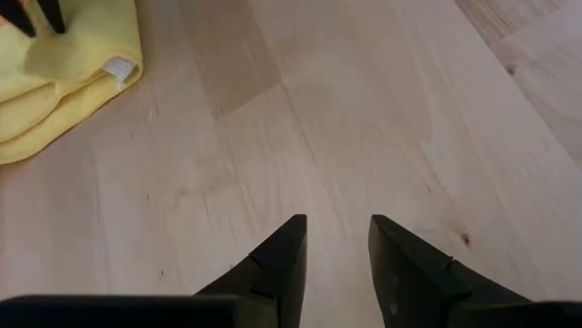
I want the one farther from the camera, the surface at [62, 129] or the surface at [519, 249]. The surface at [62, 129] lies farther out.
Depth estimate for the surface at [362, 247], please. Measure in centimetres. Approximately 15.0 centimetres.
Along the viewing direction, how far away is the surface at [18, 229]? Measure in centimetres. About 25.3 centimetres.
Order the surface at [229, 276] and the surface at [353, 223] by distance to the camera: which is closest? The surface at [229, 276], I think.
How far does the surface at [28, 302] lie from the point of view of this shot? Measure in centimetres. Around 3.6 centimetres.
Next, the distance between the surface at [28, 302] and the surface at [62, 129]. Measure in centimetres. Around 26.9 centimetres.
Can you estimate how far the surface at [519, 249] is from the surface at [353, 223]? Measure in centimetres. It's about 6.8 centimetres.
